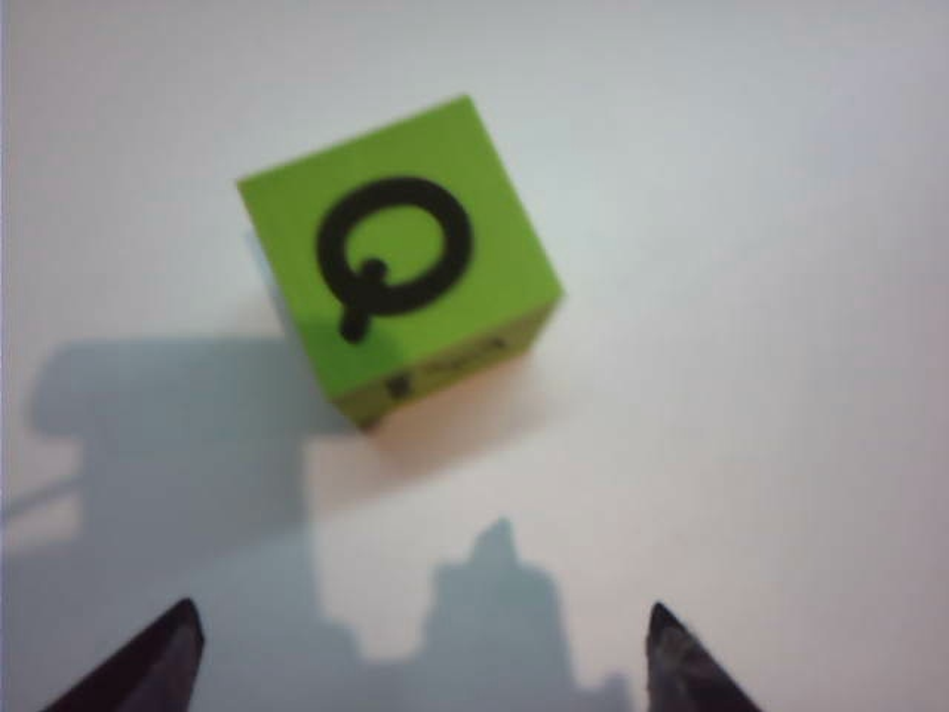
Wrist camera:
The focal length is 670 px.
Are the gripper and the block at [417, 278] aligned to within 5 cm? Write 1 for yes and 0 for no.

1

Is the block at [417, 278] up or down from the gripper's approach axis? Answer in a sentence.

In the gripper frame, pointing straight at the block at [417, 278] requires the gripper to move up.

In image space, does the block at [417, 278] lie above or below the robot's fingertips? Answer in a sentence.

In the 2D image, the block at [417, 278] is above the robot's fingertips.

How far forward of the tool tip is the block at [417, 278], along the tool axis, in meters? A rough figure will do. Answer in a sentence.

Along the tool axis, the block at [417, 278] sits beyond the tool tip by 0.06 m.

